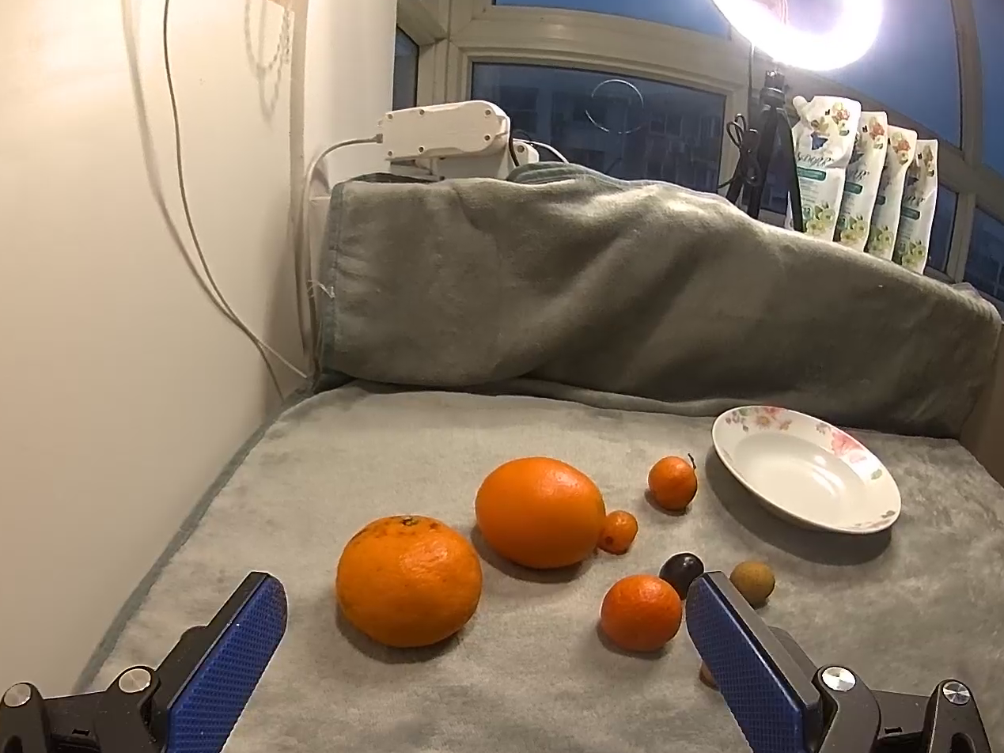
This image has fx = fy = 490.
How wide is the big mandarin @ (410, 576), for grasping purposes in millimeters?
Best guess: 68 mm.

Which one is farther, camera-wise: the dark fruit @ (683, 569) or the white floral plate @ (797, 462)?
The white floral plate lies farther out.

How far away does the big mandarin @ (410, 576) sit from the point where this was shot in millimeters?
Maybe 204 mm.

